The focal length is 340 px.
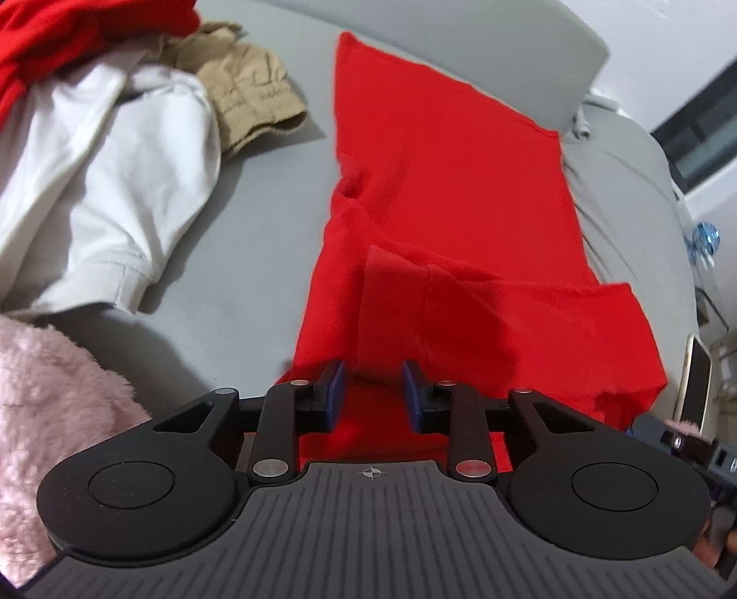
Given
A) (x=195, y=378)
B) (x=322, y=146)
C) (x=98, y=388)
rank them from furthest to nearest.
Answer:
(x=322, y=146) → (x=195, y=378) → (x=98, y=388)

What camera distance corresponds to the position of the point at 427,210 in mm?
292

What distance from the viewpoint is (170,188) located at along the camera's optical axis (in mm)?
166

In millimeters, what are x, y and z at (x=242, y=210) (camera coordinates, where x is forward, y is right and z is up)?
(213, -88, 57)

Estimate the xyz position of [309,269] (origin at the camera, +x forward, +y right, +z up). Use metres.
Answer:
(0.215, -0.042, 0.017)

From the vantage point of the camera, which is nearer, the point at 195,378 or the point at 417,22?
the point at 195,378

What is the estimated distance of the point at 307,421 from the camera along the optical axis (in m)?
0.093

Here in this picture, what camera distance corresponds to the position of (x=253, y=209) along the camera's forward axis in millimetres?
217

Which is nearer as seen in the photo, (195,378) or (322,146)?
(195,378)

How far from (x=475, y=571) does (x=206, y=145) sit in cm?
23.5

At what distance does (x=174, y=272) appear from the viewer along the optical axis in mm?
170

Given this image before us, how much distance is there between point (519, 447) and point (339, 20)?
637 mm

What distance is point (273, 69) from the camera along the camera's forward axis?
0.246m

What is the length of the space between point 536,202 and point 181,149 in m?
0.398

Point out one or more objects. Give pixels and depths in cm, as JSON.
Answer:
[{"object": "grey sofa seat", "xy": [258, 240], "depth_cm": 20.8}, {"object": "crumpled tan garment", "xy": [249, 97], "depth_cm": 22.4}, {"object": "red garment", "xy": [442, 194], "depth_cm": 31.6}]

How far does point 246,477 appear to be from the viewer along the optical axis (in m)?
0.060

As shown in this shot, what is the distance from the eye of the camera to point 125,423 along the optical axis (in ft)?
0.347

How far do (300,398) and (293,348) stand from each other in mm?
89
